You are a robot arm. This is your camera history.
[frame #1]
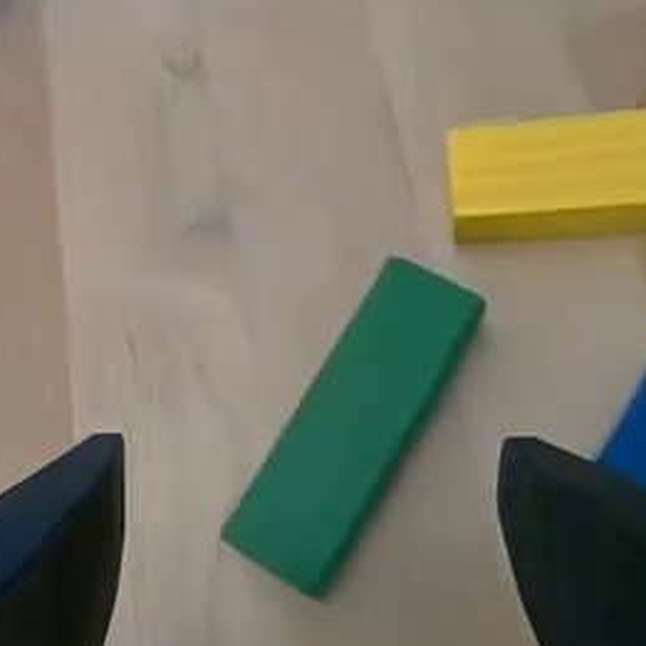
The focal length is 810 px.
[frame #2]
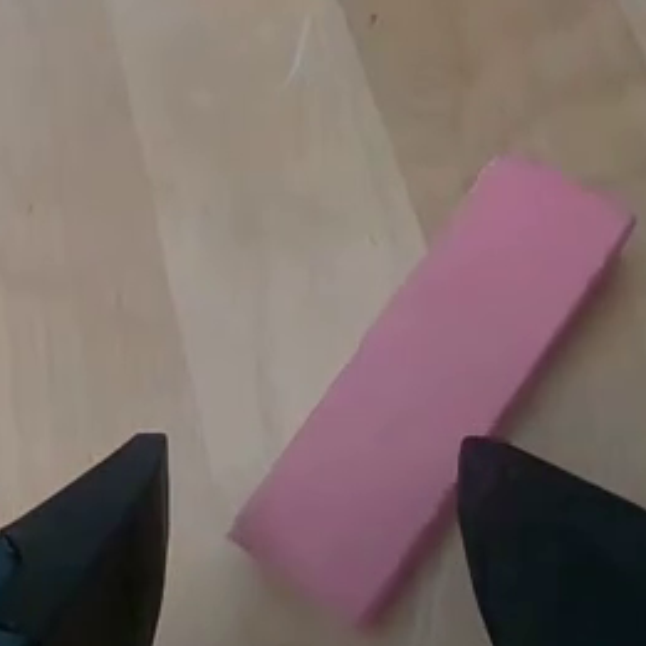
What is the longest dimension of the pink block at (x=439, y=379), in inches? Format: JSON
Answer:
{"answer_in": 2.9}
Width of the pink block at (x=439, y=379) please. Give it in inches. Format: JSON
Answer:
{"answer_in": 0.9}
